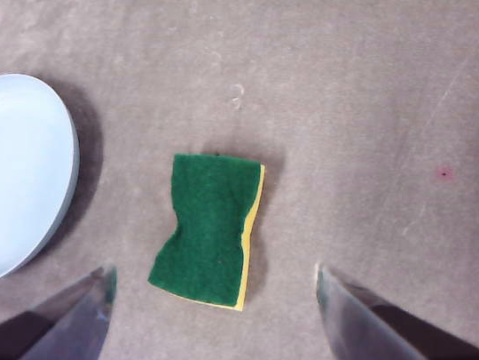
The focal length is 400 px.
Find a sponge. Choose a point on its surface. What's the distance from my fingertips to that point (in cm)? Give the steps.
Where the fingertips would meet: at (216, 273), depth ≈ 13.4 cm
Sponge: at (215, 282), depth ≈ 26.1 cm
Forward = object depth - fingertip depth = 26.1 - 13.4 = 12.7 cm
Right of the fingertips ≈ -0.1 cm
Down from the fingertips ≈ 3.0 cm
Straight-line distance = sqrt(forward^2 + right^2 + down^2) = sqrt(12.7^2 + (-0.1)^2 + 3.0^2) = 13.0 cm
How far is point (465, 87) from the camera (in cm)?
26.9
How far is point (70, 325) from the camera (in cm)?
9.6
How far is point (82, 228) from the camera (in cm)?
34.9
